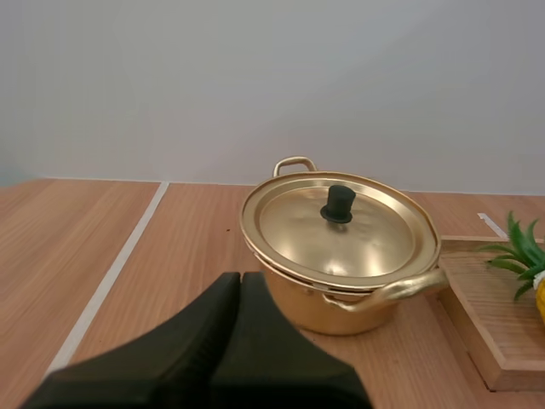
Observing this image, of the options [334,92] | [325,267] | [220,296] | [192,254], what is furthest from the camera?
[334,92]

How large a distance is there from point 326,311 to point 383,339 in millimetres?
65

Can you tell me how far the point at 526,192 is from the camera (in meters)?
0.51

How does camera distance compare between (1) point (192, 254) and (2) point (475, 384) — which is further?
(1) point (192, 254)

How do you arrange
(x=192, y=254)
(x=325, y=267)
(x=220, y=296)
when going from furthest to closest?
(x=192, y=254) > (x=325, y=267) > (x=220, y=296)

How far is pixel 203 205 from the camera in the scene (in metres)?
0.44

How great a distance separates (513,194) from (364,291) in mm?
431

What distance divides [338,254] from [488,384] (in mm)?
143

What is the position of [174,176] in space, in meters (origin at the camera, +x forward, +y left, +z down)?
(0.488, 0.153, -0.038)

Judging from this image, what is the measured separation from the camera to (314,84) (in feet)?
1.39

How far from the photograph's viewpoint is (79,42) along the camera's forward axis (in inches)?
15.48

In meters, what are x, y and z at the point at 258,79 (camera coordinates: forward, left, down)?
(0.419, 0.025, -0.156)

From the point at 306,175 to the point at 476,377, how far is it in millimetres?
226

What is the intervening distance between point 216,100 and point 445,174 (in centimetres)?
34.7

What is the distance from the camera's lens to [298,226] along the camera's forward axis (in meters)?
0.28

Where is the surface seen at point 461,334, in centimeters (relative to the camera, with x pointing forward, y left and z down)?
(27.2, -15.3, 11.0)

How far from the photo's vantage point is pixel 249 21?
384mm

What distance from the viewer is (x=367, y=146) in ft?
1.53

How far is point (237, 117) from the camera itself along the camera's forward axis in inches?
17.47

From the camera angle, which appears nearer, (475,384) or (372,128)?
(475,384)

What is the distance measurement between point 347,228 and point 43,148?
1.459 ft

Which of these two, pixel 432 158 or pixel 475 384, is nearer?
pixel 475 384

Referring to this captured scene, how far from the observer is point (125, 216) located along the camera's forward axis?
1.340 ft
